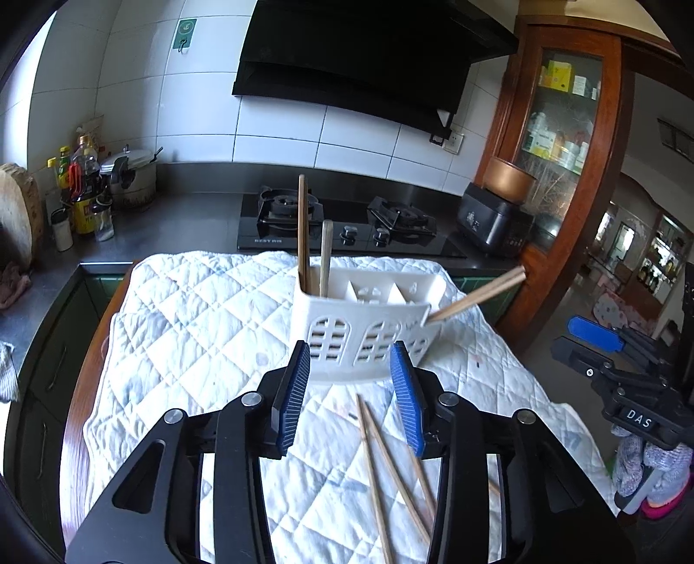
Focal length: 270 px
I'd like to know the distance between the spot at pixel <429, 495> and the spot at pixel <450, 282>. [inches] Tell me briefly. Straight line: 20.3 inches.
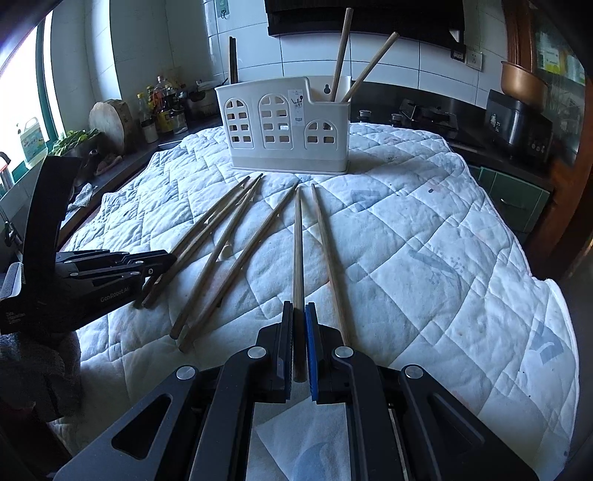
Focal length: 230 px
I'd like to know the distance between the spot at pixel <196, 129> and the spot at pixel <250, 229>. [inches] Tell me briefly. Straight line: 30.9 inches.
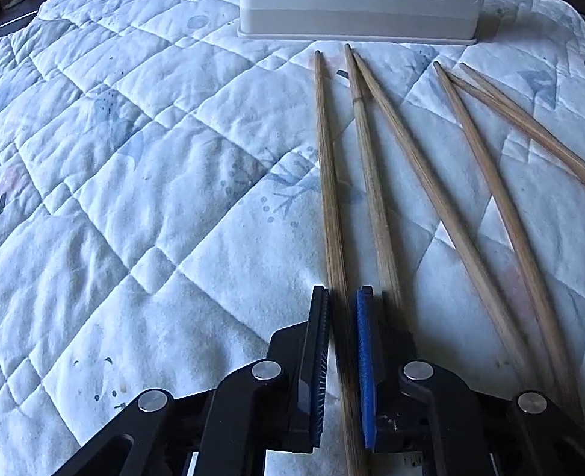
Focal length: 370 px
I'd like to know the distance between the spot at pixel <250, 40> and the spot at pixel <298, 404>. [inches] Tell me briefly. Straight line: 9.5 inches.
